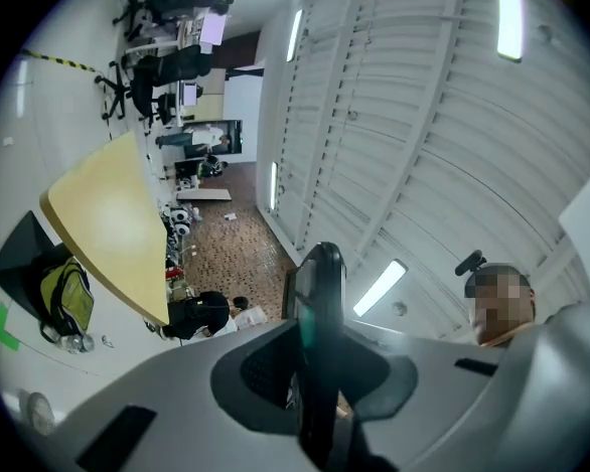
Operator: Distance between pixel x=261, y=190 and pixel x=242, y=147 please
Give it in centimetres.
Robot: roughly 465.3 centimetres
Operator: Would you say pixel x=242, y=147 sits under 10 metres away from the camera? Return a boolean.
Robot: true
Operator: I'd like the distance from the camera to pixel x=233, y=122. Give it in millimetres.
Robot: roughly 6239 millimetres
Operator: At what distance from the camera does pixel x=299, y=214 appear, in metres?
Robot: roughly 3.184 metres
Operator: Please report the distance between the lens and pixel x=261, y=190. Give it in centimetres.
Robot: roughly 441.0 centimetres
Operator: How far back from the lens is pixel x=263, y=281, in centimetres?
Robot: roughly 287.9 centimetres
